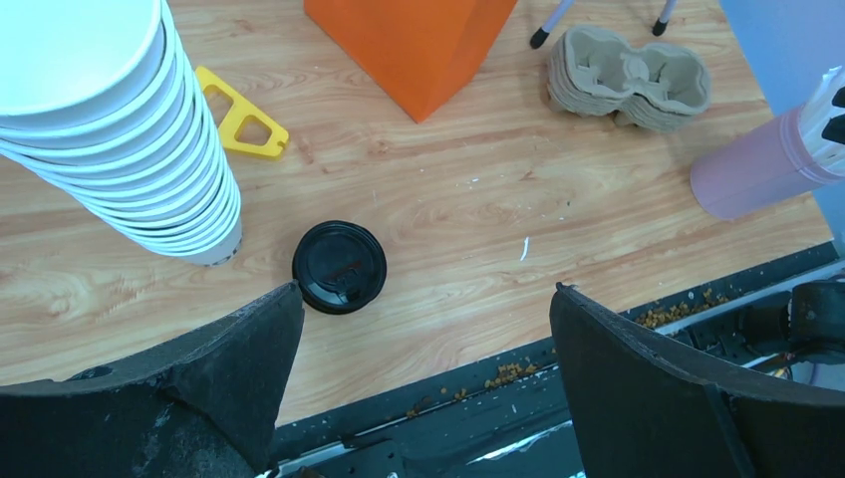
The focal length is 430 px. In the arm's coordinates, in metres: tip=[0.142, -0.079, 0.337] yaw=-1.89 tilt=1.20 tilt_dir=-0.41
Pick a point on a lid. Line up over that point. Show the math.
Lid: pixel (339, 256)
Going straight down, the gripper lands at: (353, 348)
Gap right in the image ≈ -0.023 m
Gap up in the image ≈ 0.088 m
Image right, in the arm's axes = (cos(yaw), sin(yaw)) = (cos(-1.89), sin(-1.89)) = (-0.314, -0.949)
Image up, in the arm's axes = (-sin(yaw), cos(yaw)) = (0.949, -0.314)
Move = gap right * image right + gap up * image up = -0.023 * (-0.314, -0.949) + 0.088 * (0.949, -0.314) = (0.091, -0.006) m
Target = tip + move = (0.142, -0.079) + (0.091, -0.006) = (0.233, -0.085) m
Distance to move = sqrt(0.091^2 + (-0.006)^2) = 0.091 m
Lined up before moving (within 0.02 m)? 0.091 >= 0.02, so no
